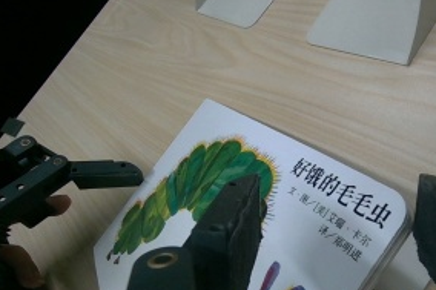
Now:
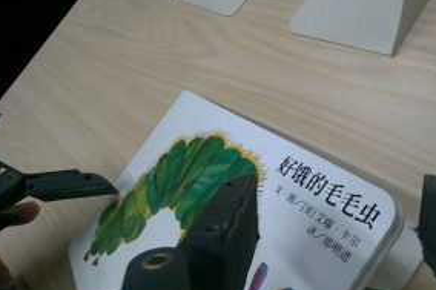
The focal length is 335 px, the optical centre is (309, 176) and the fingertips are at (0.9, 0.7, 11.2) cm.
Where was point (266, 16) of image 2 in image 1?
[283, 27]
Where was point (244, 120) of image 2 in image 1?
[261, 125]
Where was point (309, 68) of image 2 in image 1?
[326, 77]
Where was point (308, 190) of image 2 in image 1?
[321, 191]
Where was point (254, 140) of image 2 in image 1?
[269, 143]
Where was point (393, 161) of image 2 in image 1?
[410, 166]
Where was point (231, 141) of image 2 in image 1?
[247, 145]
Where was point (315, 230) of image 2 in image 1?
[327, 230]
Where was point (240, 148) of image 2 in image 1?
[255, 151]
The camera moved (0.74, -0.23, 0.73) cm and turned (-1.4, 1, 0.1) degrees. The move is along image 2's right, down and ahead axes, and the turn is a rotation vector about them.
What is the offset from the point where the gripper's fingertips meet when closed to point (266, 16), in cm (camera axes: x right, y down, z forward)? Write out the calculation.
In image 1: (283, 27)
Lens distortion: small
Corrected for the turn = (283, 27) rotated by (1.4, -1, -0.1) degrees = (277, 17)
Parallax in x = 277 - 266 = 11 px
Pixels from centre = 277 - 309 = -32 px
Depth = (focal length * move right - pixels from centre * move ahead) / parallax = (335 * 0.74 - (-32) * 0.73) / 11 = (247.9 - (-23.36)) / 11 = 271.26 / 11 = 24.7 cm
Right of the camera = (x - centre x) * depth / focal length = (266 - 309) * 24.7 / 335 = -3.2 cm
Down from the camera = (y - centre y) * depth / focal length = (16 - 176) * 24.7 / 335 = -11.8 cm
Offset = (right, down, depth) - fingertips = (-3.2, -11.8, 24.7) - (0.9, 0.7, 11.2) = (-4.1, -12.5, 13.5) cm
If I closed now, would that point be between the fingertips? no
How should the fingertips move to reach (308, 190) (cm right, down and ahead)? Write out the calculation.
In image 1: (321, 191)
Lens distortion: small
Corrected for the turn = (321, 191) rotated by (1.4, -1, -0.1) degrees = (315, 183)
Parallax in x = 315 - 308 = 7 px, too small to triangulate
Estimated depth: about 14.9 cm
Right of the camera = (x - centre x) * depth / focal length = (308 - 309) * 14.9 / 335 = 0.0 cm
Down from the camera = (y - centre y) * depth / focal length = (190 - 176) * 14.9 / 335 = 0.6 cm
Offset = (right, down, depth) - fingertips = (0.0, 0.6, 14.9) - (0.9, 0.7, 11.2) = (-0.9, -0.1, 3.7) cm
If I closed now, would that point be between the fingertips? no
